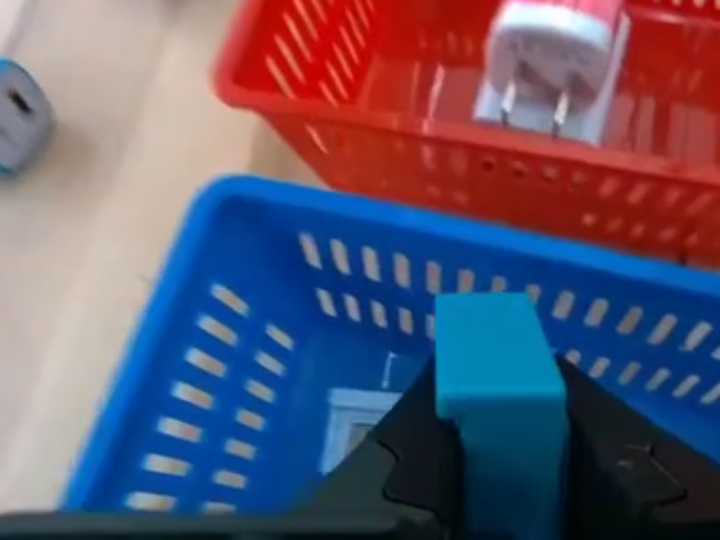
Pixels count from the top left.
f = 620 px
[request] Please report the distance between the lens and the spot at x=131, y=52. Give it in millimeters. Format: JSON
[reply] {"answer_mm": 221}
[request] Ranking the spot at x=141, y=218 and the spot at x=539, y=290 by distance from the camera, which comes out farther? Format: JSON
[reply] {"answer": "spot at x=141, y=218"}
[request] Which is farther away in this picture, the spot at x=391, y=495 or the spot at x=334, y=421? Format: JSON
[reply] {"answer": "spot at x=334, y=421"}
[request] In terms of distance from the camera, does the spot at x=228, y=381 exceed the spot at x=711, y=105? Format: JSON
[reply] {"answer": false}
